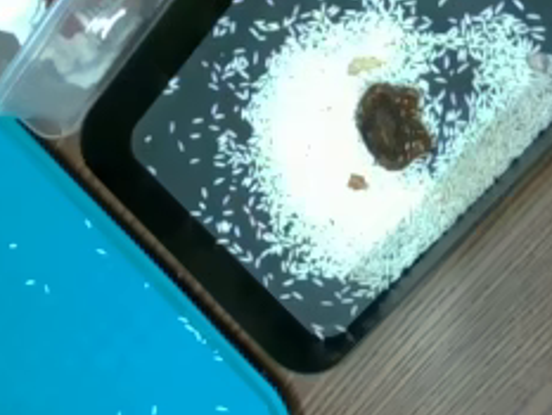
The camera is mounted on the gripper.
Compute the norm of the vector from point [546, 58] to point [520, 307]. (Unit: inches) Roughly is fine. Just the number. 5
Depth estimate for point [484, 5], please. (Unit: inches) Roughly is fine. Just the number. 15
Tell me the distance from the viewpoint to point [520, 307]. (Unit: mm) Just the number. 390
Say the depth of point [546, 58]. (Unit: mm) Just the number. 381
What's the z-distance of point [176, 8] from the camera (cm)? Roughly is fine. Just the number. 42
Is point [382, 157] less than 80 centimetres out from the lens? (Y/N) Y
